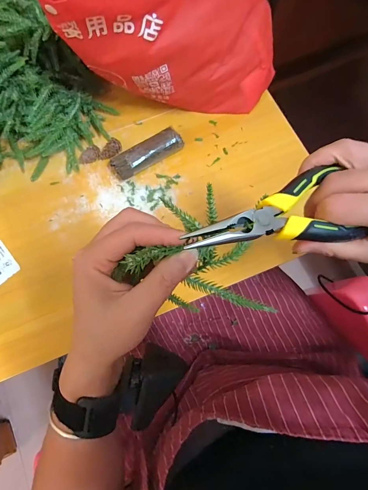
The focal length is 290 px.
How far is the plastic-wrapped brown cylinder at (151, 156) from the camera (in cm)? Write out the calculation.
Endpoints: (113, 172), (180, 135)
True size ≈ 11.5 cm
Size in pixels = √((180 − 113)² + (172 − 135)²) = 77 px
Distance from the camera = focal length × true size / size in pixels = 290 × 11.5 / 77 = 43.3 cm
